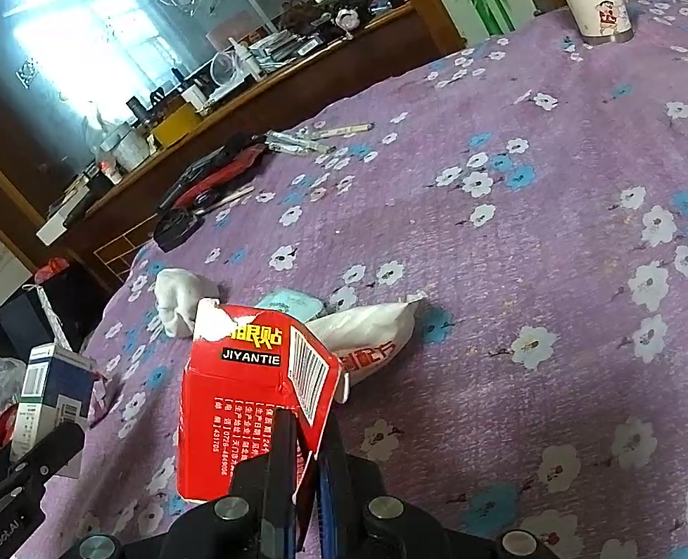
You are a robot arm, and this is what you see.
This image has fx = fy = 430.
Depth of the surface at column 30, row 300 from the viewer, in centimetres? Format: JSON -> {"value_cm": 99.9}
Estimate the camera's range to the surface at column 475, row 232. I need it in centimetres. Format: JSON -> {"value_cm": 25.9}
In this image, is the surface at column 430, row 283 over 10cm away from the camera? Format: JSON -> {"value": true}
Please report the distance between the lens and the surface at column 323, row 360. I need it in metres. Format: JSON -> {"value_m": 0.114}
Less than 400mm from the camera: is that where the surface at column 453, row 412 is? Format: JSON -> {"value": true}
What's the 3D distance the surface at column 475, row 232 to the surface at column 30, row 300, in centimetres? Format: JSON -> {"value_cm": 122.7}
